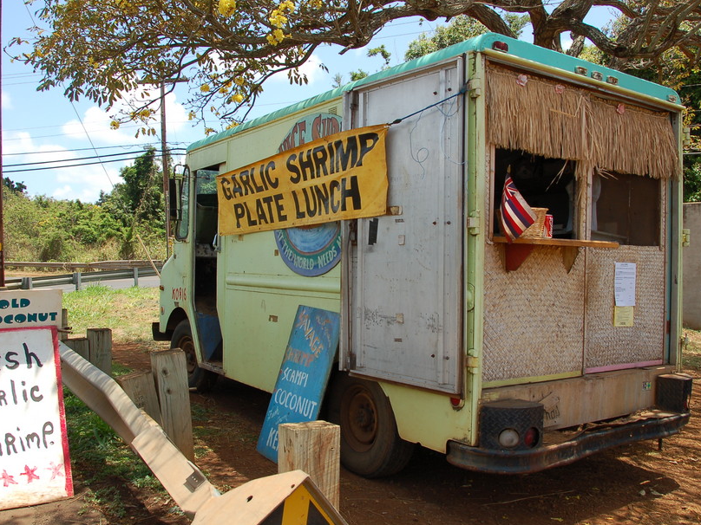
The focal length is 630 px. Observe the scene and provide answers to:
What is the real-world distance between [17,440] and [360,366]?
2281mm

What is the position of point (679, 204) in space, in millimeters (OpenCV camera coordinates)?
(2688, -471, 5155)

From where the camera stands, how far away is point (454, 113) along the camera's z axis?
3946 mm

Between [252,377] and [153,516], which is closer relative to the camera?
[153,516]

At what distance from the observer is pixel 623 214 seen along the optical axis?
16.4 ft

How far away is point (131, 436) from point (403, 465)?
187cm

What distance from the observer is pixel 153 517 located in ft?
12.5

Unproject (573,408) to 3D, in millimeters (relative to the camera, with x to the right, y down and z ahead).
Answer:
(1547, 1012, 4394)

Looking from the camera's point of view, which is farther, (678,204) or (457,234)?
(678,204)

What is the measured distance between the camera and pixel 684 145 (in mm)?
5444

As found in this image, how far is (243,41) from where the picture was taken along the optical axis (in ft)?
26.8

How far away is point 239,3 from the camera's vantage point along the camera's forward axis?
799cm

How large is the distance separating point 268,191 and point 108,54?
436cm

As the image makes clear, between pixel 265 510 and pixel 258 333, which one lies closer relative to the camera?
pixel 265 510

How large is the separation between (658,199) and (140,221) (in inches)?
1442

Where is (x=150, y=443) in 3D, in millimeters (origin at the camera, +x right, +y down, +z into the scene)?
(-1147, 1038, 3653)

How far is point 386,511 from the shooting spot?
4.11 m

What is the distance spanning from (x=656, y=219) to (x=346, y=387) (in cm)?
285

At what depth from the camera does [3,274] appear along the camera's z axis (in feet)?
29.6

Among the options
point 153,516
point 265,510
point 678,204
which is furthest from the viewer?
point 678,204

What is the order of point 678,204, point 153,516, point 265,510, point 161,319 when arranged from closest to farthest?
point 265,510 → point 153,516 → point 678,204 → point 161,319

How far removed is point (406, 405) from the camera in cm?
426

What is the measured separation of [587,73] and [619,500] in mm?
2969
